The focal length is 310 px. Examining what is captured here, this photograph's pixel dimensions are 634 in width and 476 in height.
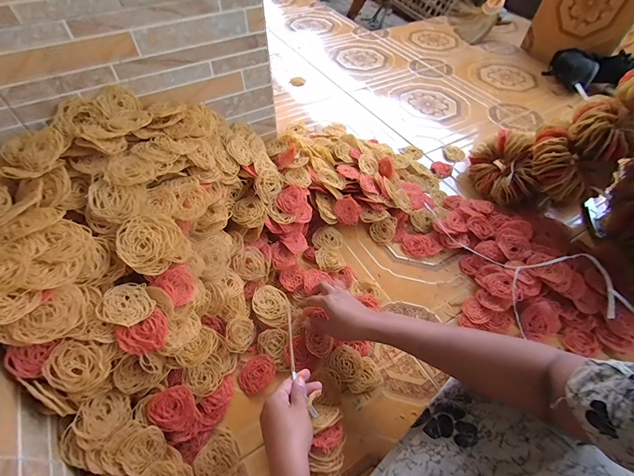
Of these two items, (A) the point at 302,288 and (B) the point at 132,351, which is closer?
(B) the point at 132,351

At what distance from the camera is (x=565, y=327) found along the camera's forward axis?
566mm

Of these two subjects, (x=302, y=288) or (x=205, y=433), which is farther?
(x=302, y=288)

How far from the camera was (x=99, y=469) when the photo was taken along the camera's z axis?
0.40 metres

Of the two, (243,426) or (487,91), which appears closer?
(243,426)

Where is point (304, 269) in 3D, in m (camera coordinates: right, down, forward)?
(-0.025, 0.064, 0.638)

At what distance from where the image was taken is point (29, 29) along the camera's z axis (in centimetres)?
40.2

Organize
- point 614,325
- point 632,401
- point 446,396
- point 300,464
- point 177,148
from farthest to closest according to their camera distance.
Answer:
point 614,325 > point 177,148 > point 446,396 > point 300,464 > point 632,401

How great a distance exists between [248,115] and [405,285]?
473mm

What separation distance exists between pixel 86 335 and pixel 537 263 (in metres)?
0.74

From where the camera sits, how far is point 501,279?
1.935 ft

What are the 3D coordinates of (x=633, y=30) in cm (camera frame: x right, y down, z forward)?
(106.2, -69.6, 104.2)

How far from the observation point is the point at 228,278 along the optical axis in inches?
21.18

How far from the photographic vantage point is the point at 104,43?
1.482 feet

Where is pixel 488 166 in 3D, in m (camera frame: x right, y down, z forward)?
(0.425, -0.178, 0.771)

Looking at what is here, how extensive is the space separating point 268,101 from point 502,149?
57.1 centimetres

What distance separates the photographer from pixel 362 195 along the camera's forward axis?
0.69 m

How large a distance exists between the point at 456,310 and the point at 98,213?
60.3cm

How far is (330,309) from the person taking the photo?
0.50 metres

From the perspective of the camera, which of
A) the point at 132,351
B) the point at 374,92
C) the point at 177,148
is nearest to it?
the point at 132,351

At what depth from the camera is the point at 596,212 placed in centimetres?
73.1

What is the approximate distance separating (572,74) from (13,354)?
1.53 m

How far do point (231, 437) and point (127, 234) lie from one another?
332mm
